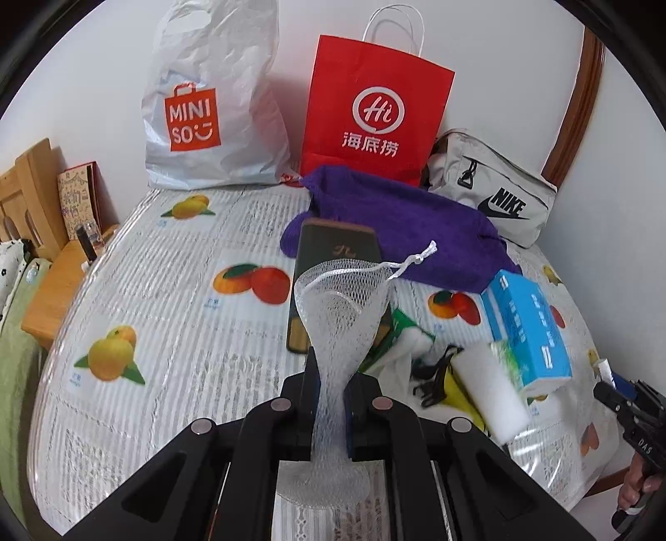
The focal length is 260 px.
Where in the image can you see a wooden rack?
[28,195]

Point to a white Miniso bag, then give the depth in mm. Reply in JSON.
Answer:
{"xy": [208, 108], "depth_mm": 243}

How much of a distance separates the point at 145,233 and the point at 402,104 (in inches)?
17.21

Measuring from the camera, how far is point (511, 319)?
0.804ft

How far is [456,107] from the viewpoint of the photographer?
0.42m

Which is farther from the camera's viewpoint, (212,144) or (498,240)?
(498,240)

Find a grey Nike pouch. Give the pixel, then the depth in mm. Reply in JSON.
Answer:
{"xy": [491, 187], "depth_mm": 408}

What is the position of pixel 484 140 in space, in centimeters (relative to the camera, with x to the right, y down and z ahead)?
(31.7, -30.5, 38.5)

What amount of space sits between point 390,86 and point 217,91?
0.847 feet

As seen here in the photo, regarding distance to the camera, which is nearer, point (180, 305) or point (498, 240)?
point (180, 305)

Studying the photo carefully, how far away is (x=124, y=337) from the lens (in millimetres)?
189

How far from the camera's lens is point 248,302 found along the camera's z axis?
0.812ft

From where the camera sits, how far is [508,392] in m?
0.14

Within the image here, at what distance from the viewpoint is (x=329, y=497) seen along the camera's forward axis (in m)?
0.08

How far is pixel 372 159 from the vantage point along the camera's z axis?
1.331 feet

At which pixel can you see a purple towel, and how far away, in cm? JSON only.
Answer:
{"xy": [399, 220], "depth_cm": 39.3}

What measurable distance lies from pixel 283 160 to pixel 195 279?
261 mm

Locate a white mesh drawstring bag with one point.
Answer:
[343, 308]

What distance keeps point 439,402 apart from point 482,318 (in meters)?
0.18

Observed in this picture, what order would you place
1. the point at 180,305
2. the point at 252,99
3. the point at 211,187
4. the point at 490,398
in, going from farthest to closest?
the point at 211,187
the point at 252,99
the point at 180,305
the point at 490,398

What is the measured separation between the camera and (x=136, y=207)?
0.32m

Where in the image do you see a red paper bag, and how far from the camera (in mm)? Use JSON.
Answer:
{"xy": [375, 112], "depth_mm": 339}

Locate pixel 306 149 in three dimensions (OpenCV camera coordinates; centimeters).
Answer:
(-3.9, -24.5, 39.9)
